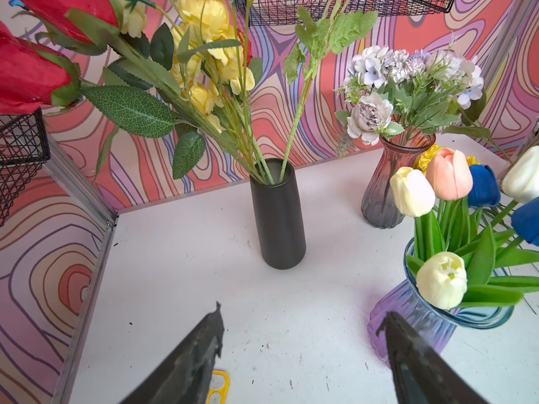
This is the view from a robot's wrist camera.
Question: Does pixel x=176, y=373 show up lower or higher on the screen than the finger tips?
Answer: In the picture, pixel x=176, y=373 appears lower than the finger tips.

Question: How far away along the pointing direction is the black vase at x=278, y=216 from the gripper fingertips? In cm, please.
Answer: The black vase at x=278, y=216: 25.3 cm.

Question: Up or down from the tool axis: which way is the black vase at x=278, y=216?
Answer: Shift down.

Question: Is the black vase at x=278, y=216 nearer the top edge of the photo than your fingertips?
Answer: Yes.

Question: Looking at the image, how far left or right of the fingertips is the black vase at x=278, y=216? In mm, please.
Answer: It's 36 mm left.

